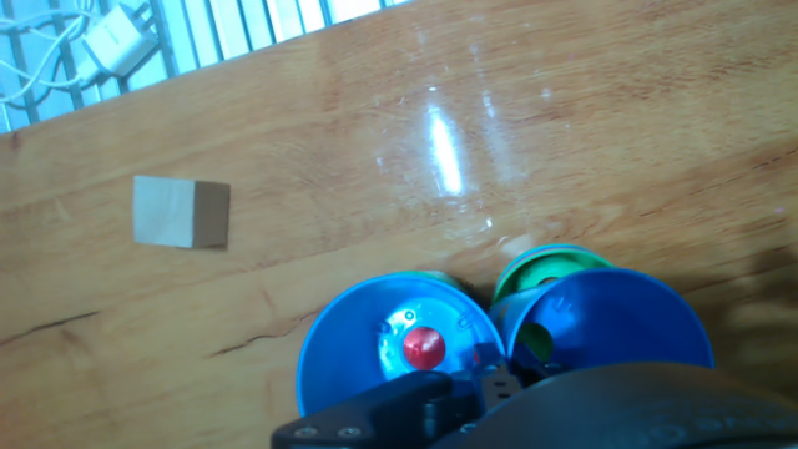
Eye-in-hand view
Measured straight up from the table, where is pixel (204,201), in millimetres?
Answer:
38
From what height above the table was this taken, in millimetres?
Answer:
421
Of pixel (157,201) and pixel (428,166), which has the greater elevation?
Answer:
pixel (157,201)
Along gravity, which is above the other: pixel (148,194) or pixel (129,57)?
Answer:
pixel (148,194)
